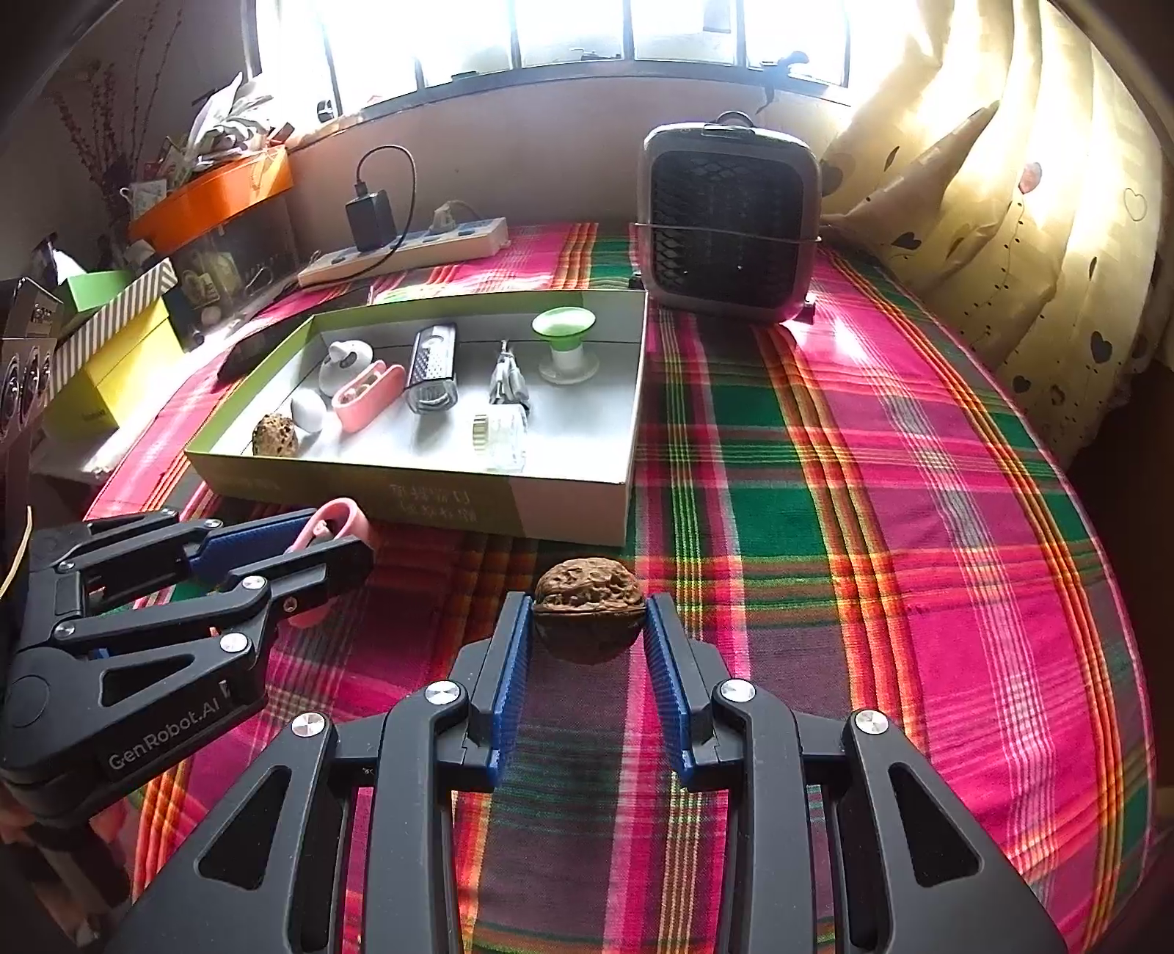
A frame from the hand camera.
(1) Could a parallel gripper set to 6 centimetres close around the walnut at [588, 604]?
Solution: yes
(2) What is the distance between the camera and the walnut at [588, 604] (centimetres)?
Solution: Depth: 10.7 centimetres.
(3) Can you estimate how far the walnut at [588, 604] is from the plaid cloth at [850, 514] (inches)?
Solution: Straight line: 5.0 inches.
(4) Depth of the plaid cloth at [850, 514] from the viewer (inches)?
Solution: Looks like 6.5 inches.
